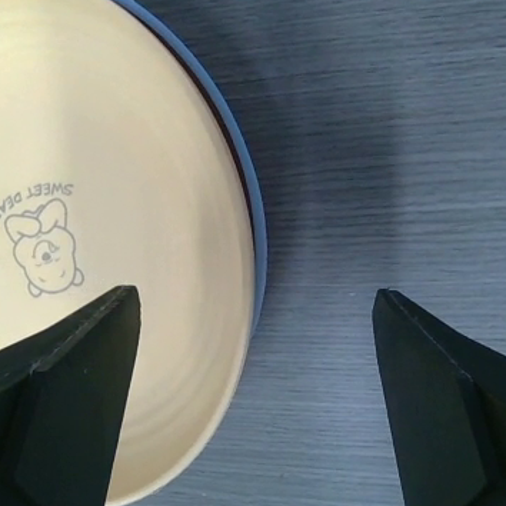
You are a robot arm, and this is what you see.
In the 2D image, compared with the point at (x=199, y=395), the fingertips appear higher.
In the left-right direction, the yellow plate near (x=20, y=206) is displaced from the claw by 10 centimetres left.
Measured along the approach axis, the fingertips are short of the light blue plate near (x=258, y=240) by 3 centimetres.
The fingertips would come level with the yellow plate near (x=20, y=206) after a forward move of 7 centimetres.
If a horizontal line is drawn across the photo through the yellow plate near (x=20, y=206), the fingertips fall below it.
